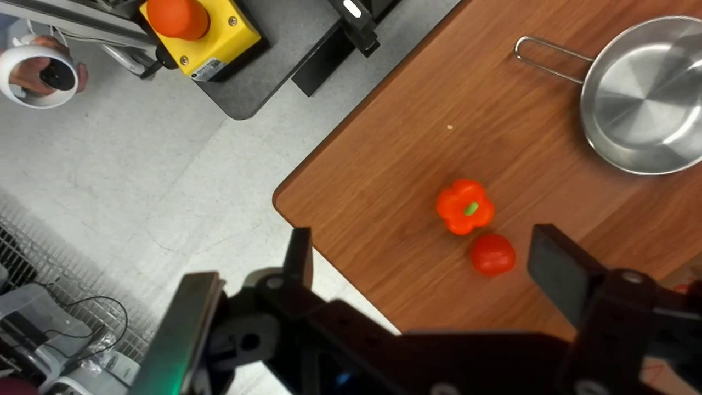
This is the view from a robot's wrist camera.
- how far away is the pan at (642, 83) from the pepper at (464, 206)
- Straight line: 202 millimeters.
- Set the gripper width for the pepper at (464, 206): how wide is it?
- About 43 millimeters across.
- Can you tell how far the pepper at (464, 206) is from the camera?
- Maybe 349 millimeters.
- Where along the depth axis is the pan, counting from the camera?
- 367 millimeters from the camera.
